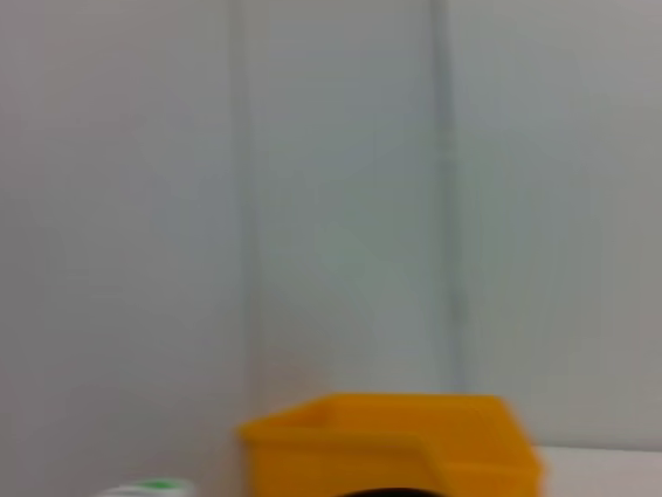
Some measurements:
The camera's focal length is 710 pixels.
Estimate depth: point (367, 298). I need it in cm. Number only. 84
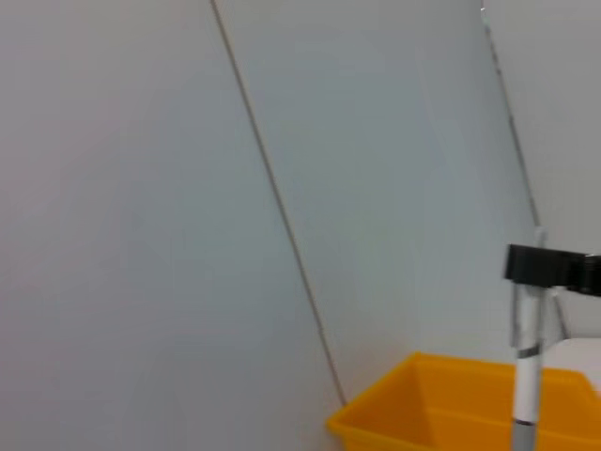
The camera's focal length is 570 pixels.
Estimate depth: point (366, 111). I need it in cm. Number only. 60
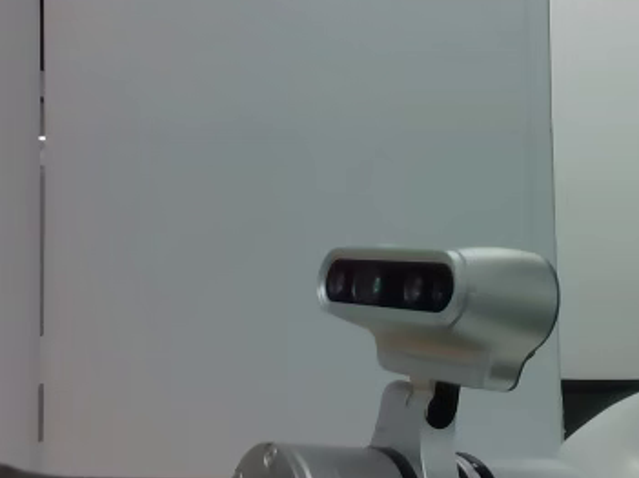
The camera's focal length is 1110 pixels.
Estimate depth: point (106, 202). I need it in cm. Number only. 87
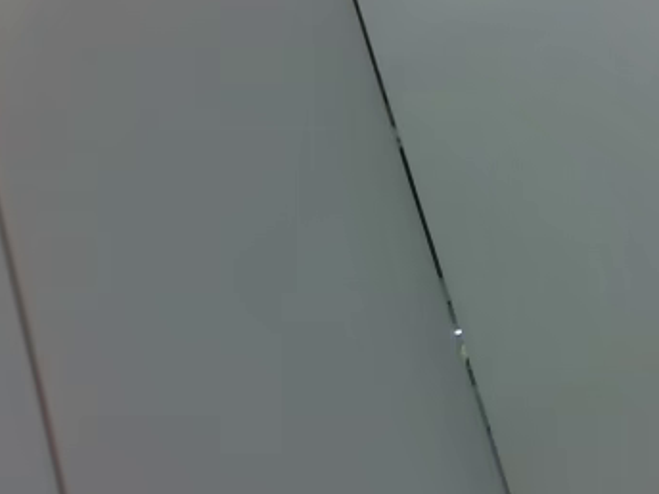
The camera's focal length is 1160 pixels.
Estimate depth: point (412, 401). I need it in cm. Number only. 75
